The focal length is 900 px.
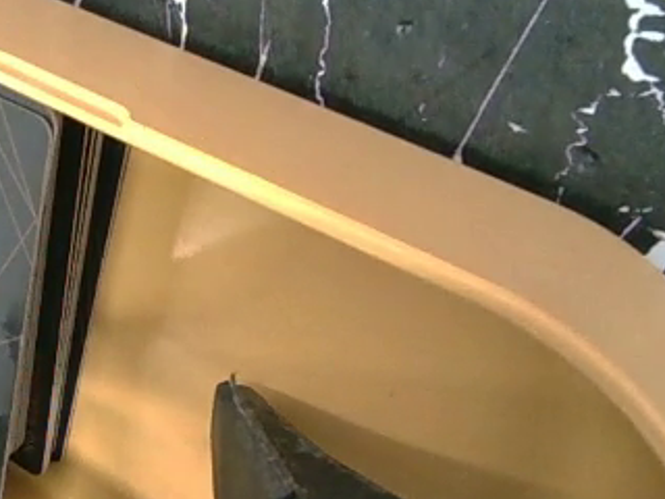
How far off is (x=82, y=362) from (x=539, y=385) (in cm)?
8.4

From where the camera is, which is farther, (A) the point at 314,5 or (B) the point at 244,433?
(A) the point at 314,5

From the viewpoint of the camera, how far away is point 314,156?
116 millimetres

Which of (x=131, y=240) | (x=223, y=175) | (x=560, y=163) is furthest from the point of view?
(x=131, y=240)

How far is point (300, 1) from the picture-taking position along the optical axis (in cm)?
13.8

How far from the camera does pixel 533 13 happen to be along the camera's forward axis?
4.96 inches

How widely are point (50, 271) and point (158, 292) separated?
0.77 inches

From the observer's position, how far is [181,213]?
0.491 ft

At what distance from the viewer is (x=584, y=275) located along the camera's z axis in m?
0.110

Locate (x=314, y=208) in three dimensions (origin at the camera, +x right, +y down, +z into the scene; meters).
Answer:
(-0.002, -0.004, 0.102)

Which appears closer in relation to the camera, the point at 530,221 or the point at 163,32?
the point at 530,221

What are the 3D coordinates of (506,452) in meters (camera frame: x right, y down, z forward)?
(0.024, 0.029, 0.137)

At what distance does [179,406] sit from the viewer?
161mm

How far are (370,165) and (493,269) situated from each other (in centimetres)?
2.5

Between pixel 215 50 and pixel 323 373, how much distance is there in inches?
2.14

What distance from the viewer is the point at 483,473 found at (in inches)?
5.51

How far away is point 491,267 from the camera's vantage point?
0.101 m

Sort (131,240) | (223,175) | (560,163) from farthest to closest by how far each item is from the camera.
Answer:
(131,240), (560,163), (223,175)

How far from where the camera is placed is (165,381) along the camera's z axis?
161 mm

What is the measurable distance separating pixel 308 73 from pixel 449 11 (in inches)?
0.88

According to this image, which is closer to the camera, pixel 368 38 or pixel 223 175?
pixel 223 175

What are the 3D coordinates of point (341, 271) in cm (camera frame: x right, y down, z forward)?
(0.1, 0.3, 14.0)

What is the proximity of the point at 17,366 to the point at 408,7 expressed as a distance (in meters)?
0.086
